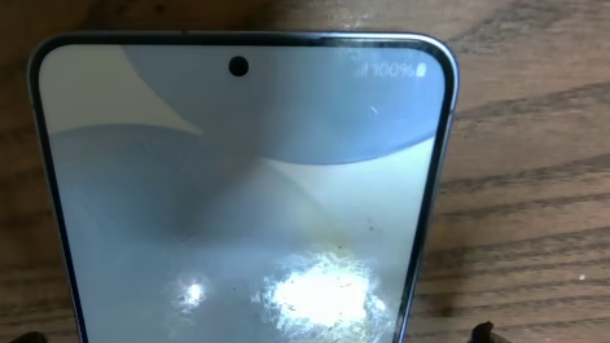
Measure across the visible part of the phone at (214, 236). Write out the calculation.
True size: about 7.5 cm
Opposite edges: (61, 236), (424, 236)
Apparent size = 424 - 61 = 363 px
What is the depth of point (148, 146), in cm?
7.9
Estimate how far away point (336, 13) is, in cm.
7.6
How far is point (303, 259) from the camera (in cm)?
8.8
